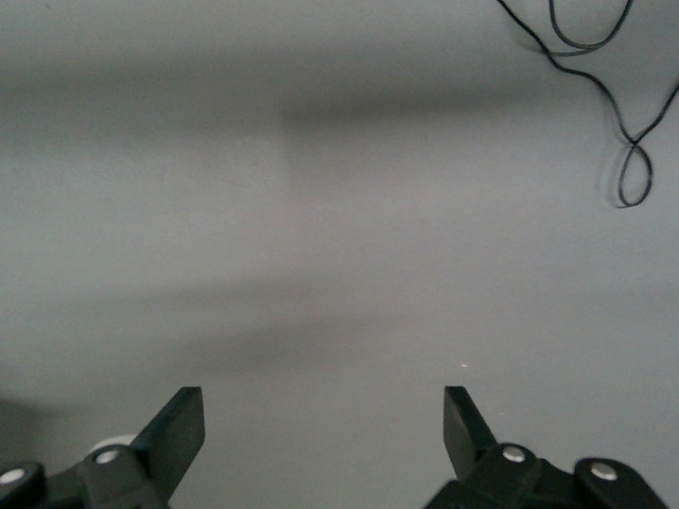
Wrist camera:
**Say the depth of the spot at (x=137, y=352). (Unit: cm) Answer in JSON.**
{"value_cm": 53.5}

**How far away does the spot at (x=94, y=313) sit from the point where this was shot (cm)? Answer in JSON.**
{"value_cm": 52.6}

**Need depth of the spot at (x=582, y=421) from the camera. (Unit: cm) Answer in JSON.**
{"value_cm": 54.0}

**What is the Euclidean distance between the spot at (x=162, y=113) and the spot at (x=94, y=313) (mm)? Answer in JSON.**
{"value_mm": 269}

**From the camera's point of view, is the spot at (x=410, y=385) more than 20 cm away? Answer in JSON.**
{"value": true}

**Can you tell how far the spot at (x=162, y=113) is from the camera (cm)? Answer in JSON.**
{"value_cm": 47.9}

